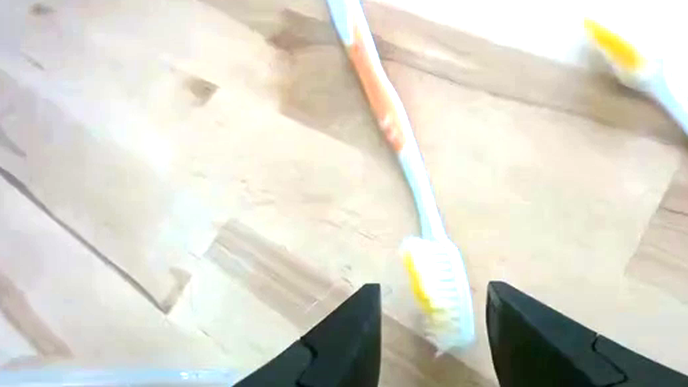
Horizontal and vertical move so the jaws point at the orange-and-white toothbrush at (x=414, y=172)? You'd go 0.2 inches to the left and 0.9 inches up.
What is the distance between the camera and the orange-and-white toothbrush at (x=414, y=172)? Its depth is about 5.8 inches.
